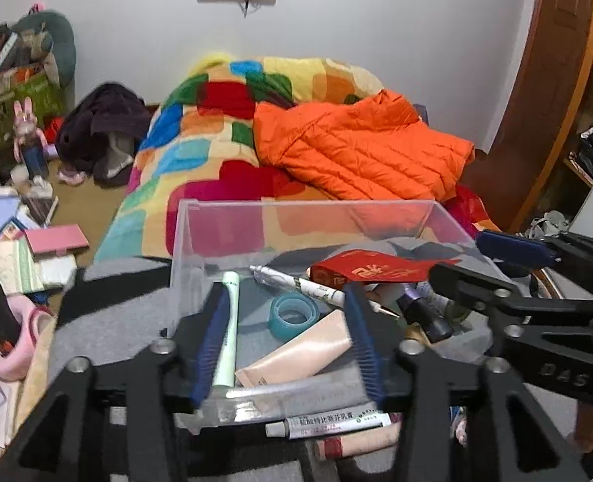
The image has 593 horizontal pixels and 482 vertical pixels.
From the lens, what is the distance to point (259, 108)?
0.691 metres

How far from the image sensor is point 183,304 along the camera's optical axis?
169mm

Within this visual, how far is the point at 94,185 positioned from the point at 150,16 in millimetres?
1083

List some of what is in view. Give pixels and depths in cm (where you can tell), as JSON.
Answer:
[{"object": "ointment tube", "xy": [332, 423], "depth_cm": 17.0}, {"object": "white pen", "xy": [303, 287], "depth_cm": 24.3}, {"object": "orange jacket", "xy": [357, 147], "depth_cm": 56.2}, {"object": "clear plastic bin", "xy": [313, 211]}, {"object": "red packet", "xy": [366, 272], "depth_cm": 22.7}, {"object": "pale green tube", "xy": [228, 328]}]

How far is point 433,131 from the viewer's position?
631 millimetres

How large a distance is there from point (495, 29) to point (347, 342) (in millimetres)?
2426

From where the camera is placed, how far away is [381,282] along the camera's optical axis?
0.226 m

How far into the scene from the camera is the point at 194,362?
0.244 feet

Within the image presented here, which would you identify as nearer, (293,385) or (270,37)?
(293,385)

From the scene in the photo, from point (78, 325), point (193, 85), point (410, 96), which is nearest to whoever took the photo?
point (78, 325)

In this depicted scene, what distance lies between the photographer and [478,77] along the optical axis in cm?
167.3

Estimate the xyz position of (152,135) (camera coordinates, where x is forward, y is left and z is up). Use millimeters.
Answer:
(671, 371, 265)

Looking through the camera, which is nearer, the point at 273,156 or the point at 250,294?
the point at 250,294

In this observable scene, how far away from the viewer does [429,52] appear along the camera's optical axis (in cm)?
151.3

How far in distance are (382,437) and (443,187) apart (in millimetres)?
500

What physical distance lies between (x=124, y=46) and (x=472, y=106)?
241.9cm

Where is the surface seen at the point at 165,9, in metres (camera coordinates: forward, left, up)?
(1.097, 0.686, 1.192)

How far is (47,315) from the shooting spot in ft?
1.276
